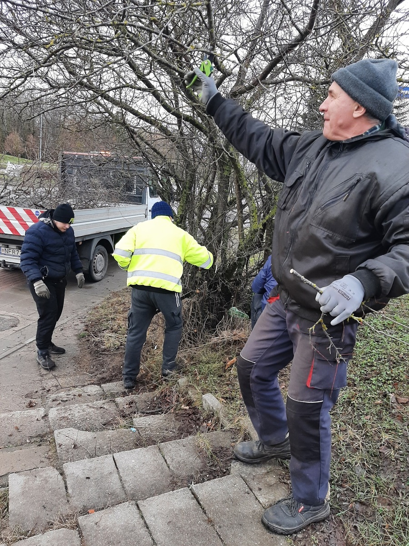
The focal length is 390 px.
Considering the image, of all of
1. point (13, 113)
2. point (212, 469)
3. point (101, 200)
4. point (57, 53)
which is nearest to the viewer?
point (212, 469)

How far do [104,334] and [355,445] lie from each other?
153 inches

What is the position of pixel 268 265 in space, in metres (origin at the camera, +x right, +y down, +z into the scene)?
(0.64, -0.08, 3.95)

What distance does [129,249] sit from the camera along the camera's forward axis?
3.67 m

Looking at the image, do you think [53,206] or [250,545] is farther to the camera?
[53,206]

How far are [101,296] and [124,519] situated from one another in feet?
18.9

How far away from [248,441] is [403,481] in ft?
2.94

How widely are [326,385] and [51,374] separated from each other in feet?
12.0

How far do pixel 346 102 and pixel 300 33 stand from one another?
194 cm

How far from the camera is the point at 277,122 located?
4.01 metres

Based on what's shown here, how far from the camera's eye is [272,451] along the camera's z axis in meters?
2.35

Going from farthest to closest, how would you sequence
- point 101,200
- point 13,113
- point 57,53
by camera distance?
point 101,200
point 13,113
point 57,53

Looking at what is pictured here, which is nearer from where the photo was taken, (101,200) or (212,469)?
(212,469)

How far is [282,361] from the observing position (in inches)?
87.4

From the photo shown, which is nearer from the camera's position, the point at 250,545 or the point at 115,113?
the point at 250,545

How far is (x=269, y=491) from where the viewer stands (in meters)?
2.16

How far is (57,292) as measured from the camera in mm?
4785

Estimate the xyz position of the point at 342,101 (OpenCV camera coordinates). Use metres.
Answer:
(0.63, -0.78, 1.80)

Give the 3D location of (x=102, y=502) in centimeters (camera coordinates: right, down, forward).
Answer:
(-56, 124, 214)

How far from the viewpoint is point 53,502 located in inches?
83.3

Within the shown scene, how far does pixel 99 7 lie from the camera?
96.6 inches

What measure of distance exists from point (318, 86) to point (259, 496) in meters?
3.39

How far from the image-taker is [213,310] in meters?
4.65
